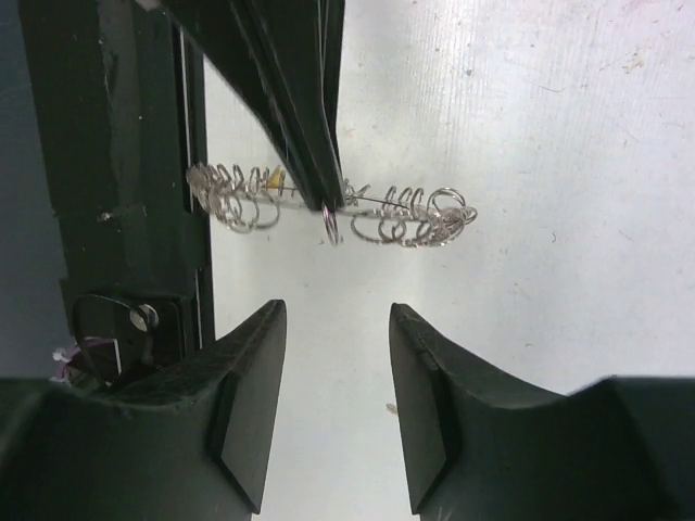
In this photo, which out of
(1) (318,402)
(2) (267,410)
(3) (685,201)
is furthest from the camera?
(1) (318,402)

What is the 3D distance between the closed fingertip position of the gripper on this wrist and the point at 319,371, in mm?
310

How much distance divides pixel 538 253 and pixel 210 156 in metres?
0.309

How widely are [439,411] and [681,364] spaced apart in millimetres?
458

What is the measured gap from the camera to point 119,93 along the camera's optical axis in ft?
1.220

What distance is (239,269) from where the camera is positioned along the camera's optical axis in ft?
1.361

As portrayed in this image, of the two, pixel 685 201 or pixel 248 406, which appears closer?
pixel 248 406

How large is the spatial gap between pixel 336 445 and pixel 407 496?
0.104 meters

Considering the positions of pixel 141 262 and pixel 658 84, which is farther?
pixel 141 262

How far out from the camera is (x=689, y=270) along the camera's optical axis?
379mm

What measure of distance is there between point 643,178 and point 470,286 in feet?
0.557

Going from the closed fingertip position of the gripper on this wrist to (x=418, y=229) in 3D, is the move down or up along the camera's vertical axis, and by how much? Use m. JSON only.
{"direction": "up", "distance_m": 0.045}

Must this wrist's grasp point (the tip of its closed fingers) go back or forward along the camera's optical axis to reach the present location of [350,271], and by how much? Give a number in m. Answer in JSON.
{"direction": "forward", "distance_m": 0.257}

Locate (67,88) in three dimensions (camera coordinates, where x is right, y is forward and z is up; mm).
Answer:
(-245, 374, 151)

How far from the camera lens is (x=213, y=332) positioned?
440 mm

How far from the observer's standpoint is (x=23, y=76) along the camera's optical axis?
37.3 centimetres

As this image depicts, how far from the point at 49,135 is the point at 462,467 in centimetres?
45.8

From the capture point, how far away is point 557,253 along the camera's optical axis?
0.384m

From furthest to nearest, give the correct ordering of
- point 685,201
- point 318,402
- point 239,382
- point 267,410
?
1. point 318,402
2. point 685,201
3. point 267,410
4. point 239,382

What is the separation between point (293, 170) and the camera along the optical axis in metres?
0.135

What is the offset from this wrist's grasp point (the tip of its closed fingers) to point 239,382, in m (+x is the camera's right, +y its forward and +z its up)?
(-0.018, -0.065, -0.006)

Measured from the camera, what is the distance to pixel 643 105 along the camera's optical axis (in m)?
0.342

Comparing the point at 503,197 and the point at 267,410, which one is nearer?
the point at 267,410

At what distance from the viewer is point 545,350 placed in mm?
414

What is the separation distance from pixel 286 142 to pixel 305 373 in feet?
1.159

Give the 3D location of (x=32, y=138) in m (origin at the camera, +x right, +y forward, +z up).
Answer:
(-0.289, 0.390, 0.111)

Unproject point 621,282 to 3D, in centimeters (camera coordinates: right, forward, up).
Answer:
(25.3, 38.7, -2.2)
